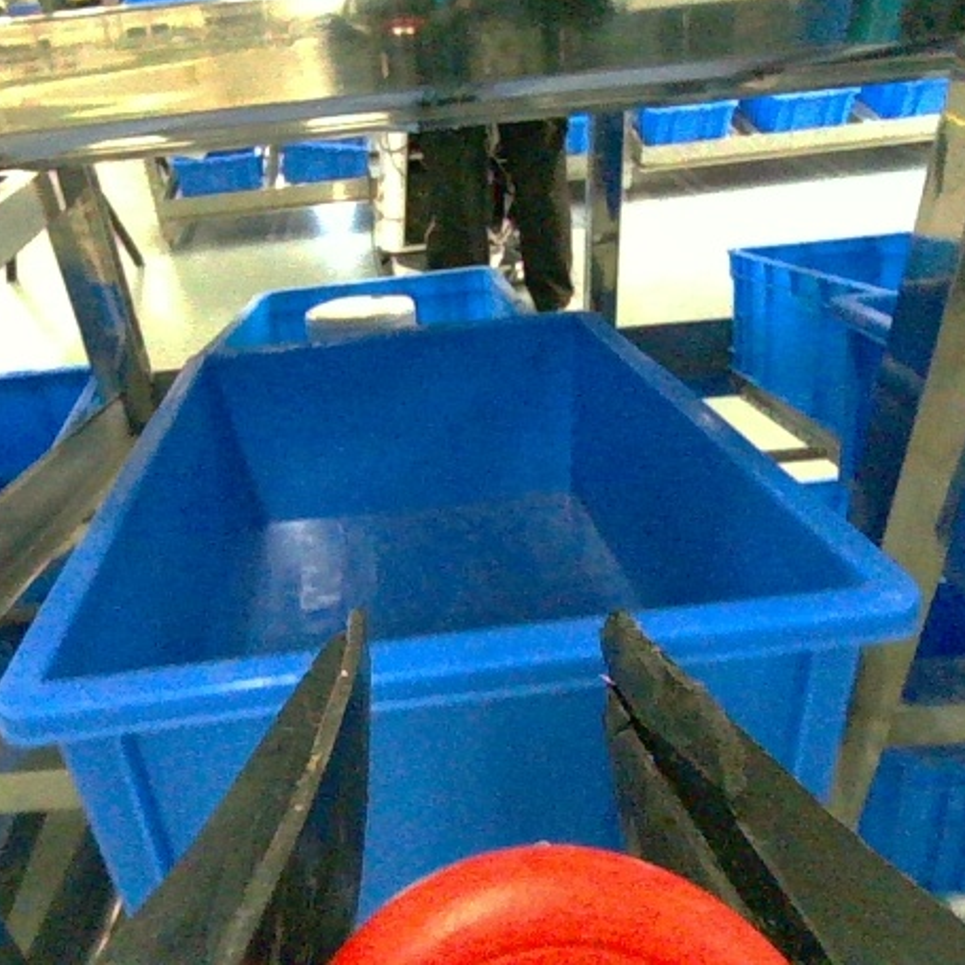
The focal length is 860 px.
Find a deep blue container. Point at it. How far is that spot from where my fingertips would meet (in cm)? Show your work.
Where the fingertips would meet: pixel (482, 671), depth ≈ 10.0 cm
Deep blue container: pixel (522, 529), depth ≈ 74.5 cm
Forward = object depth − fingertip depth = 74.5 − 10.0 = 64.5 cm
Right of the fingertips ≈ 9.0 cm
Down from the fingertips ≈ 2.2 cm
Total distance = √(forward² + right² + down²) = √(64.5² + 9.0² + 2.2²) = 65.2 cm
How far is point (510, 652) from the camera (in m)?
0.31
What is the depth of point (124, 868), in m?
0.35
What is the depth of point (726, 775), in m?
0.07
